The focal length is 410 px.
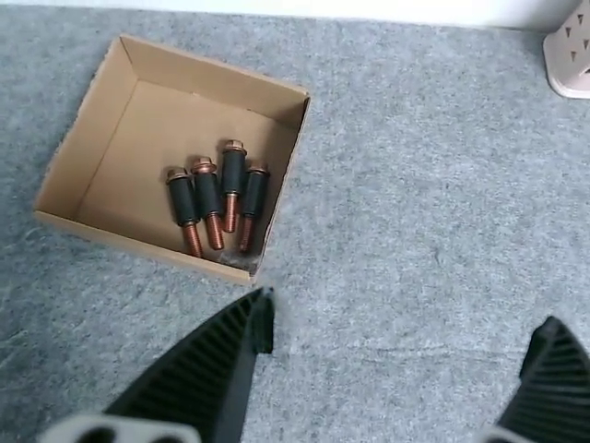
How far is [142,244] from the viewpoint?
278 millimetres

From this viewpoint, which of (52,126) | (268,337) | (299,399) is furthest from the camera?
(52,126)

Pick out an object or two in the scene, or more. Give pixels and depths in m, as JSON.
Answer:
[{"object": "box", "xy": [82, 156], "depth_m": 0.319}]

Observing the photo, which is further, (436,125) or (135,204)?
(436,125)

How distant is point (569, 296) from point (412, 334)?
0.447 ft

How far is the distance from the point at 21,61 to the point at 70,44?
43mm

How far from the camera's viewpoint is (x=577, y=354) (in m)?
0.10

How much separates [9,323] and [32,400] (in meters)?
0.06

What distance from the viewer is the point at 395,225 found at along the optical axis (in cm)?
34.6

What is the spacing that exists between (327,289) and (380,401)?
0.09 meters

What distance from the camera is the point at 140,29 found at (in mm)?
377

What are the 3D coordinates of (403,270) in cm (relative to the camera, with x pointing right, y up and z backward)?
(7.9, -3.9, -33.5)

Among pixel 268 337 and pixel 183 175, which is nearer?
pixel 268 337

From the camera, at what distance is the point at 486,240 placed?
349 millimetres

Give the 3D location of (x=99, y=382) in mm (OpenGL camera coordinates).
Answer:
(-145, -113, -293)

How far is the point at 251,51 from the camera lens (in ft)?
1.25

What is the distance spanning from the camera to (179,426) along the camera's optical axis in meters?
0.08

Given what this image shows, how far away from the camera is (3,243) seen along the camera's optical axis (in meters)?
0.31
